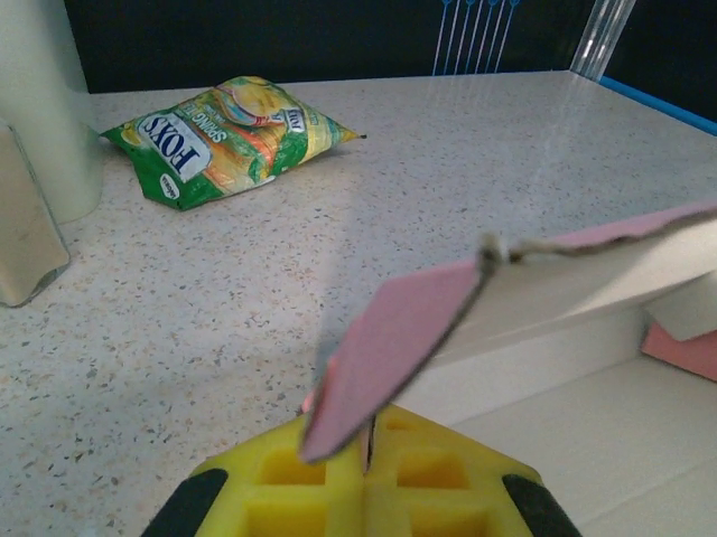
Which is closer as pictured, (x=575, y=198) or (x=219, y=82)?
(x=575, y=198)

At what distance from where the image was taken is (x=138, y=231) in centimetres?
27.2

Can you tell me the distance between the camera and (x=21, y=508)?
0.152 m

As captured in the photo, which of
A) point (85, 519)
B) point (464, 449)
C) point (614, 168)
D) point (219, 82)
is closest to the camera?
point (464, 449)

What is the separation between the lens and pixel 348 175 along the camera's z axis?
0.350m

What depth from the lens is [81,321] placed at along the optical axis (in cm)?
21.5

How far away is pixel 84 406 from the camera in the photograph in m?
0.182

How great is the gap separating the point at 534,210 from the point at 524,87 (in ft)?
1.032

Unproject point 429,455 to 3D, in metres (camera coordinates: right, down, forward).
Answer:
(0.012, 0.031, 0.070)

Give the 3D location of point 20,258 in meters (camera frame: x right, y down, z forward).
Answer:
(-0.163, -0.004, 0.208)

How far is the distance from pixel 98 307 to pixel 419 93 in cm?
42.1

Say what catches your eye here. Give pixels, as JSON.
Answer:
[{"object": "white inner wall", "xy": [583, 291]}]

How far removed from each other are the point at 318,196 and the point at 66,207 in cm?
16.1

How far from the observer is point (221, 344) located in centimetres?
21.3

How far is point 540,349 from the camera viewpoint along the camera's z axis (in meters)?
0.226

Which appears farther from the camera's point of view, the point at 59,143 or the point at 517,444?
the point at 59,143

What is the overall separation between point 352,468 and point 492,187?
32.9cm

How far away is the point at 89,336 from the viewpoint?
0.685 feet
